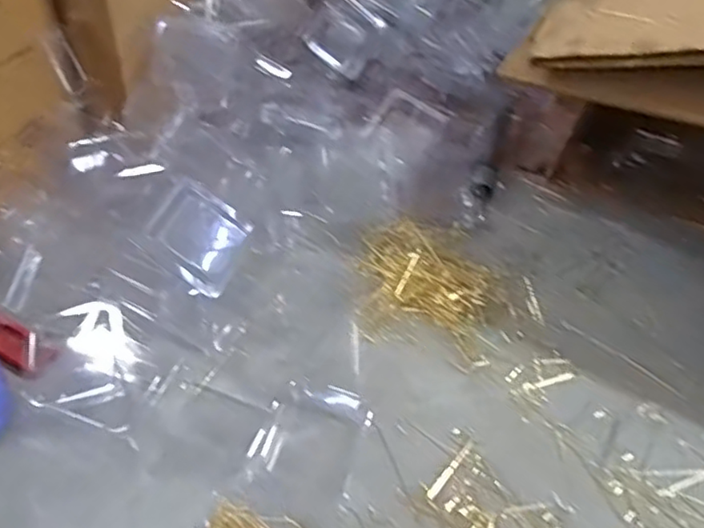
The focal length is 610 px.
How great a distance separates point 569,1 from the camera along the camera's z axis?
53.8 cm

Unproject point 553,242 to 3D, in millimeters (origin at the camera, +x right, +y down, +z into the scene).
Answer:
(192, -25, 641)

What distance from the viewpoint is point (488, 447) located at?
1.557 ft

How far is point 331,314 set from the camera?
54.1 cm

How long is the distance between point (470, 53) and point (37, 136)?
20.35 inches

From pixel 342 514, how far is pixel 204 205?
0.899 feet

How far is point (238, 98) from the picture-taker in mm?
647

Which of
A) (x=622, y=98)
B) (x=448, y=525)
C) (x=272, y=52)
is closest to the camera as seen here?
(x=448, y=525)

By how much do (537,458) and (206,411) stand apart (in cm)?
24.0

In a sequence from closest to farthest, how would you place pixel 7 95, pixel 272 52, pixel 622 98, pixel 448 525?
pixel 448 525 < pixel 622 98 < pixel 7 95 < pixel 272 52

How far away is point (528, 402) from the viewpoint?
506mm

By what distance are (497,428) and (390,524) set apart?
0.363ft

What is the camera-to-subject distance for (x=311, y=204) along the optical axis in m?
0.605

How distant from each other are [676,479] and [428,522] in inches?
6.95

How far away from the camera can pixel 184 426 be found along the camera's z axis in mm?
461

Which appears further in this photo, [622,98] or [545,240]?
[545,240]

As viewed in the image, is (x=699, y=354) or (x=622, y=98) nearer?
(x=622, y=98)

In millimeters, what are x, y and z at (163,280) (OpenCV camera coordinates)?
(-172, 14, 542)

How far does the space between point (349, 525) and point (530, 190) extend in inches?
16.28

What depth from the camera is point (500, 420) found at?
49.1 cm

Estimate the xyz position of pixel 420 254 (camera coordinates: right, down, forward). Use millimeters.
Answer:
(56, -11, 558)

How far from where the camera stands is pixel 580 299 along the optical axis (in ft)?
1.934

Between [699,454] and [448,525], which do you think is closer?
[448,525]
